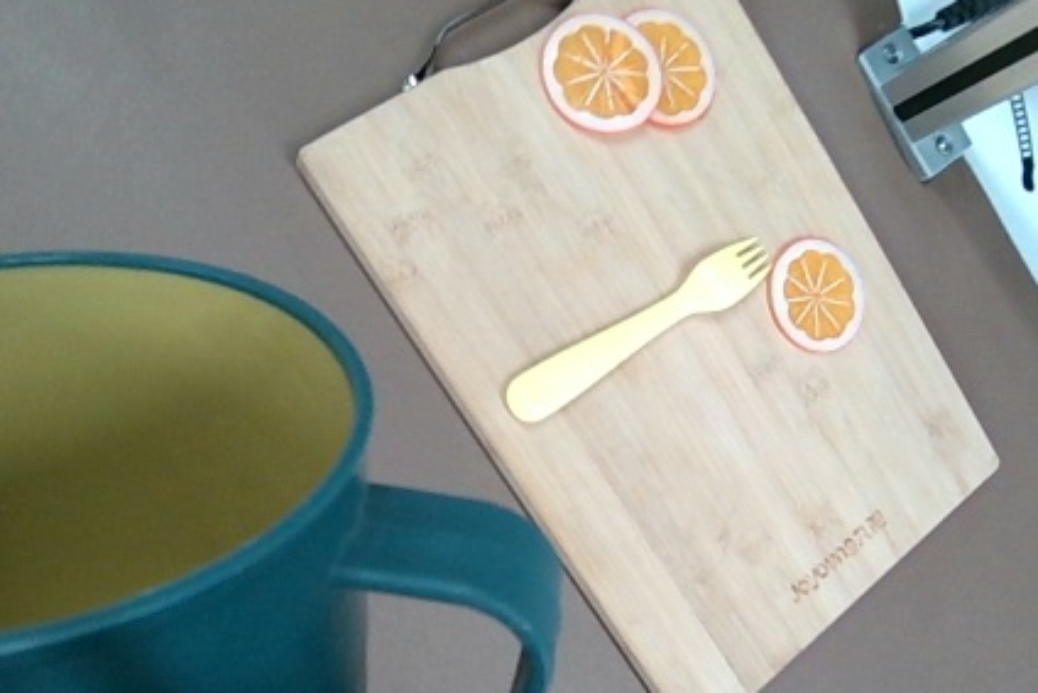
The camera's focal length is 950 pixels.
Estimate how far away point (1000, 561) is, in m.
0.550
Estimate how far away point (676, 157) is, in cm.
46.6
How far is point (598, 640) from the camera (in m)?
0.460
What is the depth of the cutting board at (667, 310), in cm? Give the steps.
Physical span ≈ 32.2 cm
Edges: (500, 54), (856, 599)
Span in pixels = √((856 - 500)² + (599 - 54)²) = 651 px
Depth = focal length · physical span / span in pixels = 950 · 32.2 / 651 = 47.0 cm
